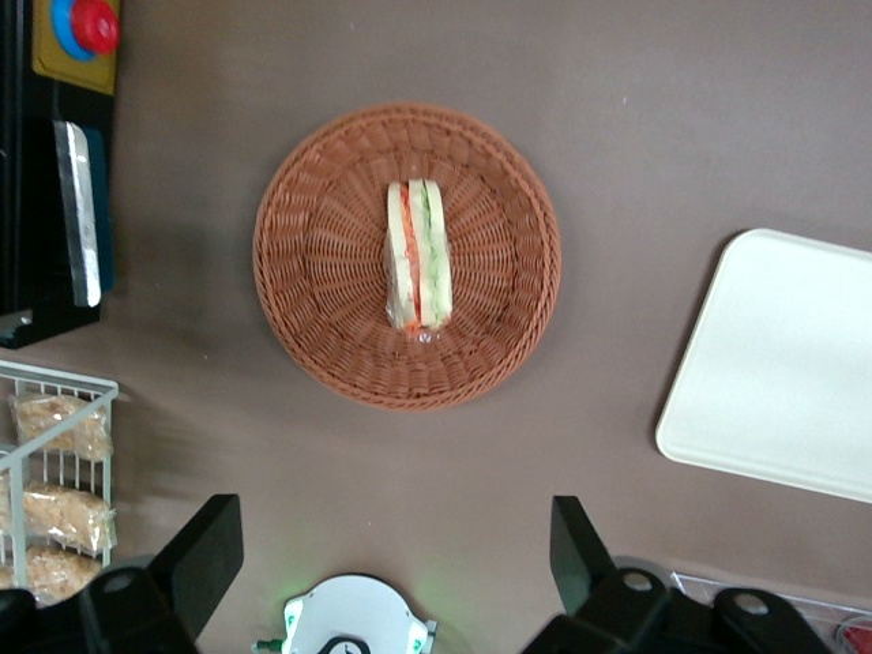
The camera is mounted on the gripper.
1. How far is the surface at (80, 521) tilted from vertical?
86 deg.
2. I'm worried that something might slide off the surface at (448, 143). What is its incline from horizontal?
59 deg.
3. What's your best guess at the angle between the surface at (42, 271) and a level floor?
90 deg.
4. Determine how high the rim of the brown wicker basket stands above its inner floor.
4.5 cm.
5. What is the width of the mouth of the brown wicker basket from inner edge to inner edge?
27.5 cm.
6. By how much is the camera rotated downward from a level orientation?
74 deg.
